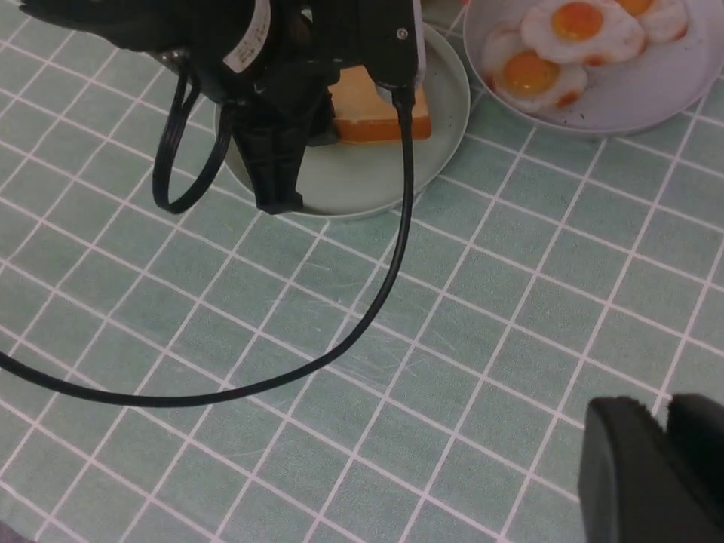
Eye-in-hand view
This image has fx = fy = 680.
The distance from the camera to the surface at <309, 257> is 19 inches.
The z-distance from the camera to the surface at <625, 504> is 3 inches.
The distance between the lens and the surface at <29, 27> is 25 inches.
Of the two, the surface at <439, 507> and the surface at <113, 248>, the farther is the surface at <113, 248>.
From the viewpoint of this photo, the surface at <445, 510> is 16 inches away.
